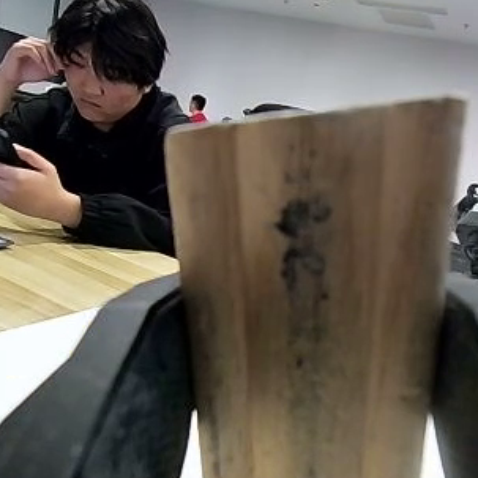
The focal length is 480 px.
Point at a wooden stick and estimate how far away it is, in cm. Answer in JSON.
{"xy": [309, 215], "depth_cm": 6.9}
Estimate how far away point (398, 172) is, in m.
0.067
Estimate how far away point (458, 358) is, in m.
0.073
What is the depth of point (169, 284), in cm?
8.3
